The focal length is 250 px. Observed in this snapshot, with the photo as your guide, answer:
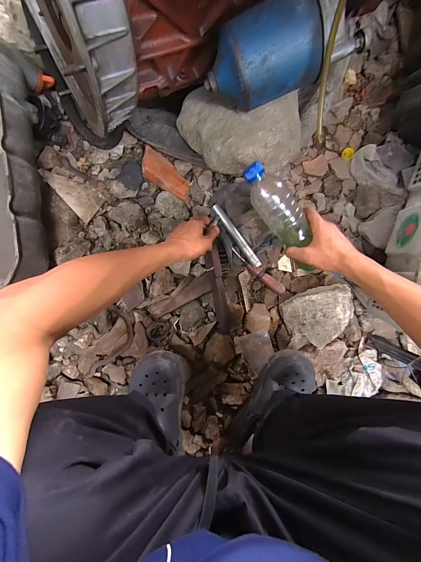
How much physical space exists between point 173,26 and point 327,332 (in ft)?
2.076

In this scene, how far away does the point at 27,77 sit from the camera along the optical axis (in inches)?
19.73

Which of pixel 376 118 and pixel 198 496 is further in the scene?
pixel 376 118

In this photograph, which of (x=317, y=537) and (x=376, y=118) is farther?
(x=376, y=118)

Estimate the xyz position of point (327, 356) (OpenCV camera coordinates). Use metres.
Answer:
(0.298, 0.191, 0.644)

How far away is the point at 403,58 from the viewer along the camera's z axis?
0.680m

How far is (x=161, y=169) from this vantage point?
58.4cm

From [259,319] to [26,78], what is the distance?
2.325 ft

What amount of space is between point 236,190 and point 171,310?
12.63 inches

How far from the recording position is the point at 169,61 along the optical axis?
403 millimetres

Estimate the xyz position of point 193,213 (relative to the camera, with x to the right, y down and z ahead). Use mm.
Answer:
(-43, -169, 633)

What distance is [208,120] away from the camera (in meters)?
0.472

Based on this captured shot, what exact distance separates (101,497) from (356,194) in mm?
776

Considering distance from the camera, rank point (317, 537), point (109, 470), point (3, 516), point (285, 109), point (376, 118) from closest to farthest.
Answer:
point (3, 516) → point (109, 470) → point (317, 537) → point (285, 109) → point (376, 118)

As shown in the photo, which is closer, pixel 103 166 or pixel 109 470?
pixel 109 470

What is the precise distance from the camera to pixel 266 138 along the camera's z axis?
0.431 metres

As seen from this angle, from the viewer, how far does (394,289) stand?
12.89 inches

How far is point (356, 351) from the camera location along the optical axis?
2.161 ft

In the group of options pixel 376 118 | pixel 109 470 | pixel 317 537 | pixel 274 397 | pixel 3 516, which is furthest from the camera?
pixel 376 118

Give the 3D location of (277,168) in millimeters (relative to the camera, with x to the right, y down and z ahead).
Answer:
(128, -213, 479)

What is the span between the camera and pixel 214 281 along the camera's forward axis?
0.569m

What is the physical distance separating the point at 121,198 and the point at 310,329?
551 millimetres

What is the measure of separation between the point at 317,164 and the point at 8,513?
31.72 inches
